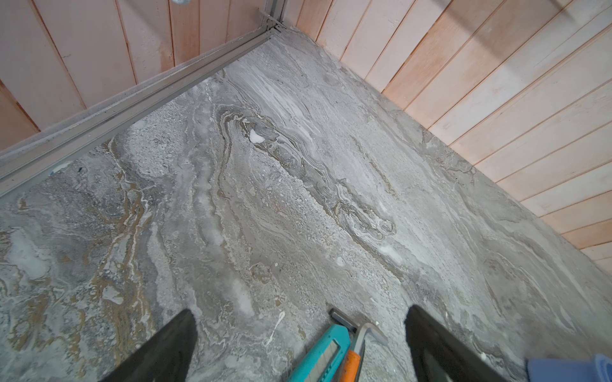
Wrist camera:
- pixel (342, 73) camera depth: 447mm.
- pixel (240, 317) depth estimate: 190mm.
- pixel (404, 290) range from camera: 268mm.
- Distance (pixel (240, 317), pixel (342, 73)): 449mm.
